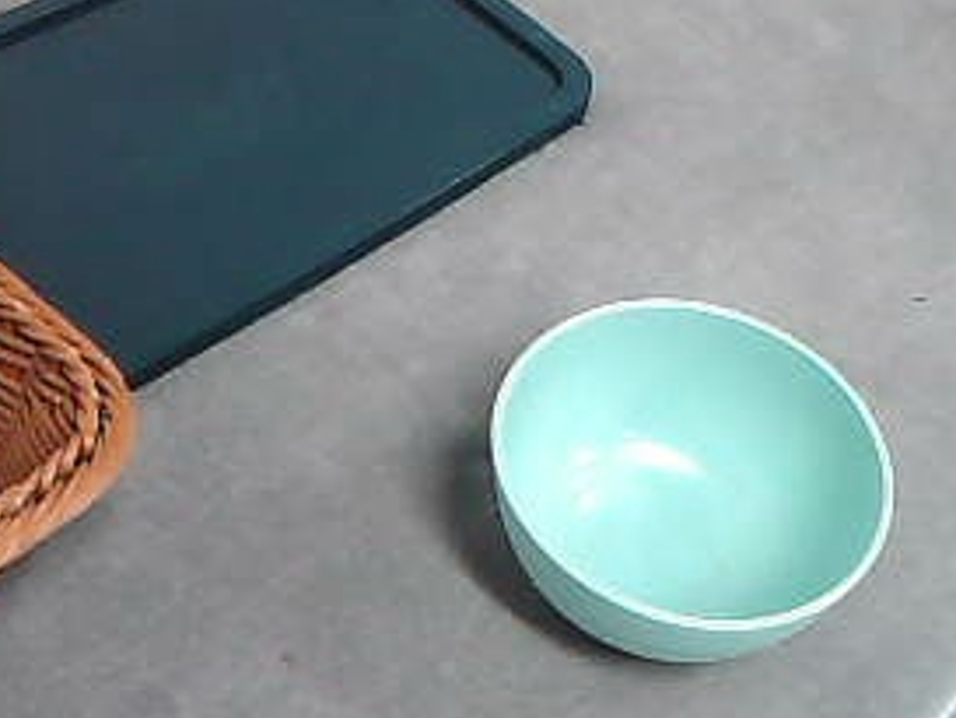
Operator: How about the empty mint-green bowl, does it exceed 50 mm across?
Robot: Yes.
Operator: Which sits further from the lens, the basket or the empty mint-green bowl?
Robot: The empty mint-green bowl.
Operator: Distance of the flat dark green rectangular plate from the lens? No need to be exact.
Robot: 579 mm.
